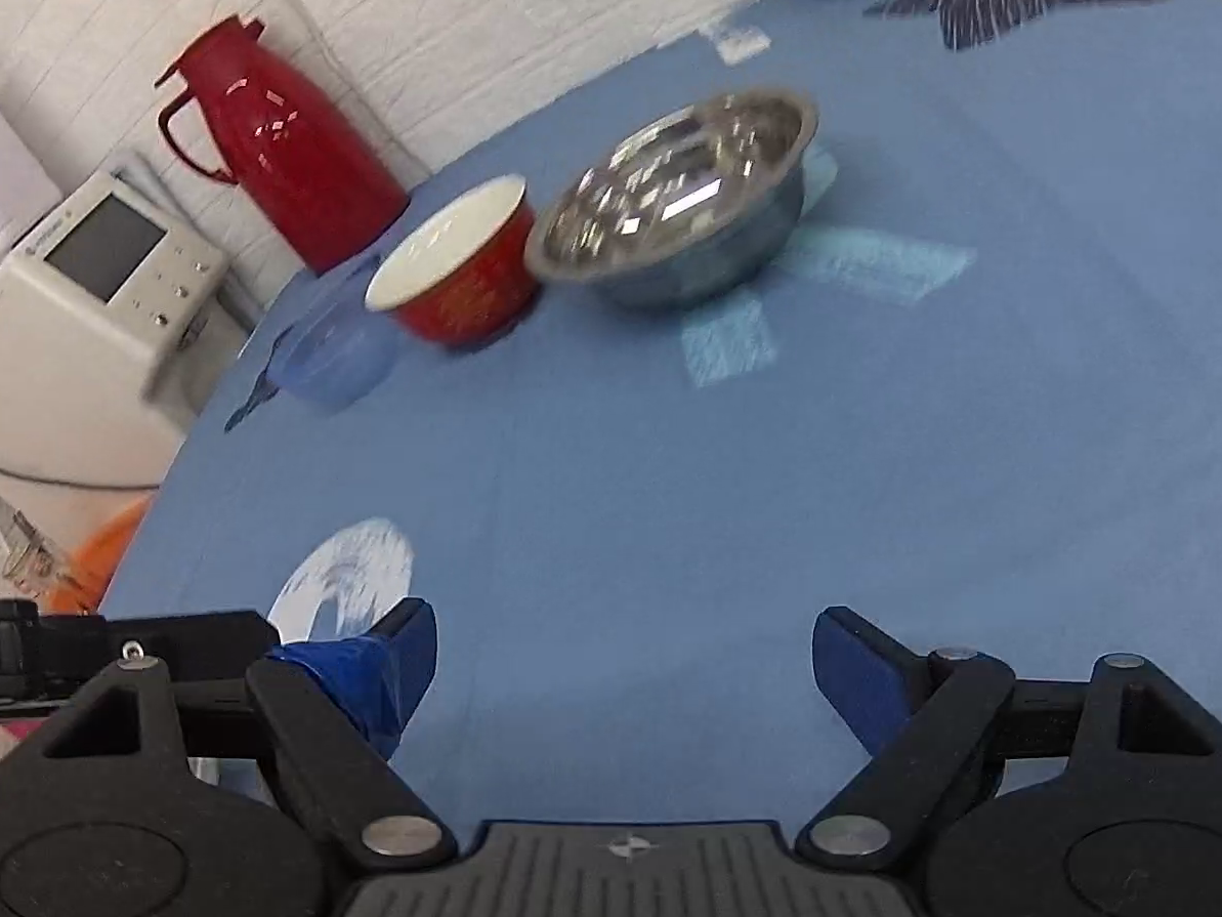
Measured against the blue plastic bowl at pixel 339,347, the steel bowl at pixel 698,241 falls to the right in the image.
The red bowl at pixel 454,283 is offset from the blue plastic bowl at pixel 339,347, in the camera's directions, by 8.6 cm right, 2.4 cm up and 6.3 cm back.
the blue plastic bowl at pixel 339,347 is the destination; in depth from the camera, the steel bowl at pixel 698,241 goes farther
